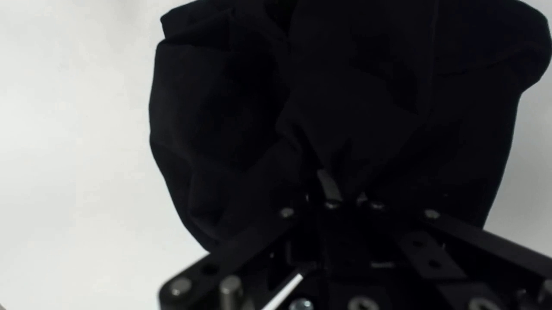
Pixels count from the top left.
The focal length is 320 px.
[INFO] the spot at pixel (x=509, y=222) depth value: 260 mm.
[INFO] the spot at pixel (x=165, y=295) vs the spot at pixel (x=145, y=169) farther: The spot at pixel (x=145, y=169).
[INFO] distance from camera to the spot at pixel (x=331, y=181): 156 mm.
